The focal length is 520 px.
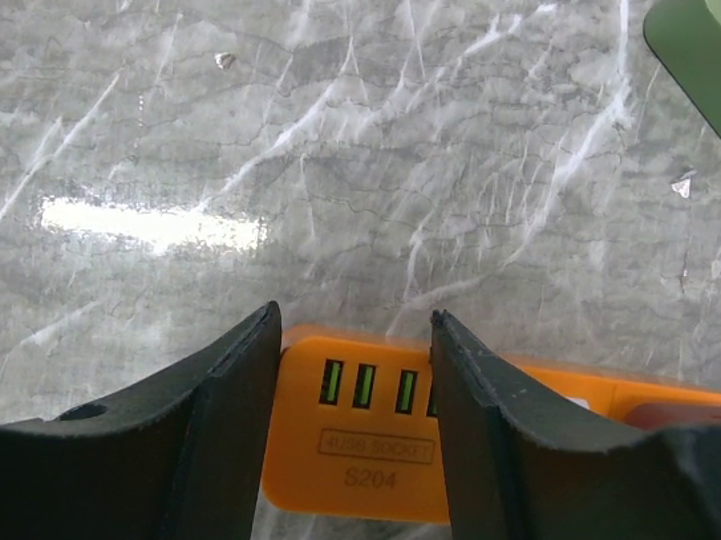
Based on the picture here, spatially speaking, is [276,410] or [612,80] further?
[612,80]

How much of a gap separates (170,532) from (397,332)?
115mm

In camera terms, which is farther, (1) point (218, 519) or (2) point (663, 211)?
(2) point (663, 211)

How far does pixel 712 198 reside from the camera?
20.1 cm

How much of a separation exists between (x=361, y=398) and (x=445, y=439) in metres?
0.031

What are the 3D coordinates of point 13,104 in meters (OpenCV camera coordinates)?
(-0.106, -0.051, 0.160)

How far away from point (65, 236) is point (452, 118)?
5.24 inches

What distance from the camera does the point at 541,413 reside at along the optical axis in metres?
0.076

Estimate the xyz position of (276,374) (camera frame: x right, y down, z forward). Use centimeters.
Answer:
(-2.2, 2.8, 14.0)

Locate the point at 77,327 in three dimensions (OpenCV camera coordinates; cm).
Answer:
(-8.7, 1.8, 16.3)

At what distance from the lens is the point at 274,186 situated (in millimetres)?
173

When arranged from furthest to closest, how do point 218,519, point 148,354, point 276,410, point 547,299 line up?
point 547,299 > point 148,354 > point 276,410 > point 218,519

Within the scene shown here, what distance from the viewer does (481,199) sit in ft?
0.607

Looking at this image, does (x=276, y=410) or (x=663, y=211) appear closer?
(x=276, y=410)

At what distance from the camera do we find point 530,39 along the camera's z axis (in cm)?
18.9

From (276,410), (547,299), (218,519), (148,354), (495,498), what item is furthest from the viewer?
(547,299)

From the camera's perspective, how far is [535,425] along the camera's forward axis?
69 mm

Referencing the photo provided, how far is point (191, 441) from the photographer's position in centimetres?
7.8

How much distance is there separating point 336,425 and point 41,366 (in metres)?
0.093

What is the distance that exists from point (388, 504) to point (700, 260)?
0.507 feet

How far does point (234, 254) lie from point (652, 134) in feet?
0.540

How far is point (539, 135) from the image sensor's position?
0.620ft

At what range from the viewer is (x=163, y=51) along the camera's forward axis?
167 millimetres
